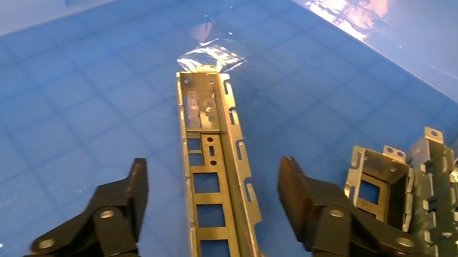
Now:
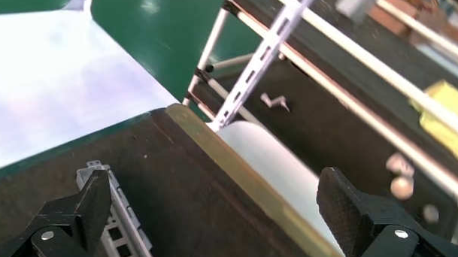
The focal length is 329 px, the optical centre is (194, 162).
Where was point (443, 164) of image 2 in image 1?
out of view
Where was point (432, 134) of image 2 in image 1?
out of view
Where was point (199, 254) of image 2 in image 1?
out of view
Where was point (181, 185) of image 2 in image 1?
out of view
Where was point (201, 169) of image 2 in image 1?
out of view
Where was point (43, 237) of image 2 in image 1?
on the gripper
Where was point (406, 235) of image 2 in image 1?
on the gripper
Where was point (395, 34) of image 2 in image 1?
out of view
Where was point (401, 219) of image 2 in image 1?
on the gripper
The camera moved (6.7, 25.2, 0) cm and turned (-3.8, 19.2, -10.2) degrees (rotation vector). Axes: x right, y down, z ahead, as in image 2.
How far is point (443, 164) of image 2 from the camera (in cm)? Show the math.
Same point in image 1: out of view, so can't triangulate
Estimated depth ≈ 78.7 cm
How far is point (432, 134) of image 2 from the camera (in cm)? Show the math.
Same point in image 1: out of view, so can't triangulate
Estimated depth ≈ 81.4 cm
